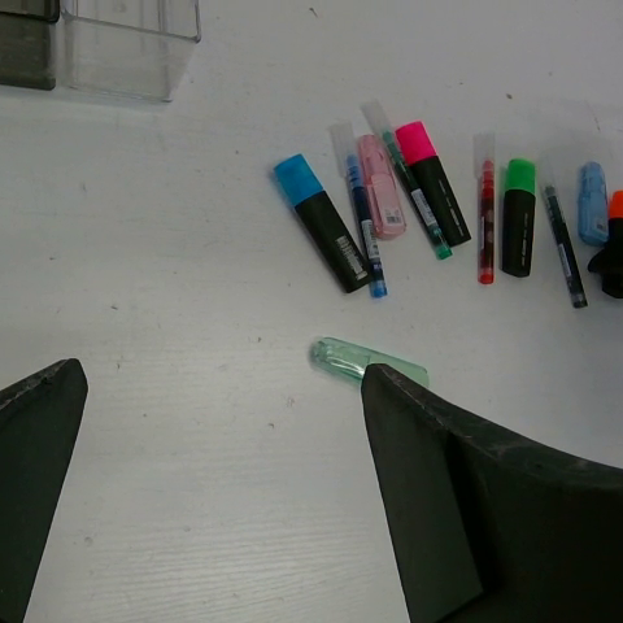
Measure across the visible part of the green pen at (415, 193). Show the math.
Real span ~ 14.3 cm
Endpoints: (369, 103), (448, 256)
Span in pixels = sqrt((448 - 369)**2 + (256 - 103)**2) = 172 px
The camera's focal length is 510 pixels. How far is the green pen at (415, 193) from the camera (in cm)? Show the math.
Depth = focal length * real span / span in pixels = 510 * 14.3 / 172 = 42.4 cm
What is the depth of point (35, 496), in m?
0.12
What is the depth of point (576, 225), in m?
0.46
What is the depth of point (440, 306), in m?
0.39
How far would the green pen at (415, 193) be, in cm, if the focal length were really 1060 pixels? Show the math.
Depth = focal length * real span / span in pixels = 1060 * 14.3 / 172 = 88.1 cm
